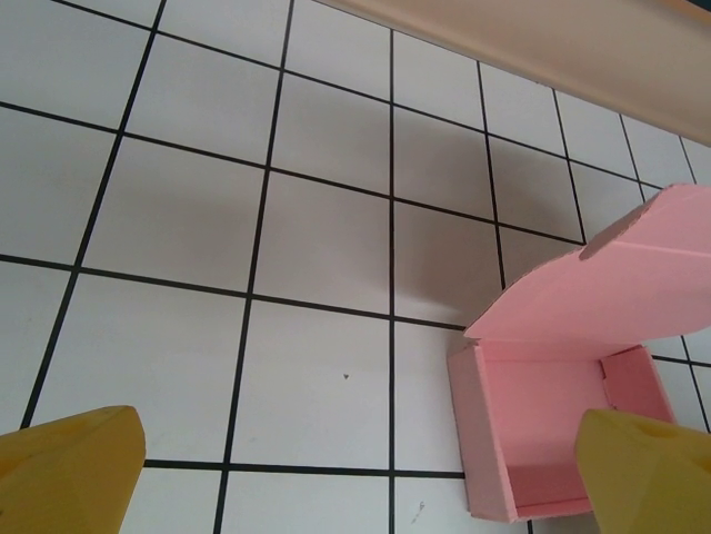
tool tip to the tray at [556, 412] along axis = 18 cm
the tray at [556, 412] lateral side = Right
